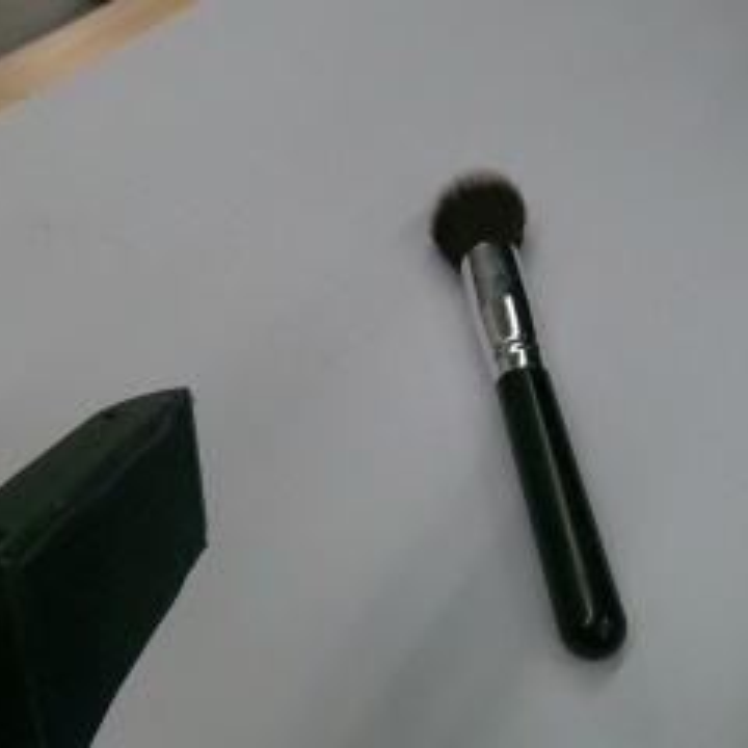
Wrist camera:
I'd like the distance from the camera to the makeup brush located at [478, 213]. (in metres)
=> around 0.23 m
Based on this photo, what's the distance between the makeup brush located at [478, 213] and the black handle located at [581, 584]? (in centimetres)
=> around 13 cm
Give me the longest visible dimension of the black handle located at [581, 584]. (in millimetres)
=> around 79 mm
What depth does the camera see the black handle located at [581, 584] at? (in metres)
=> around 0.16 m
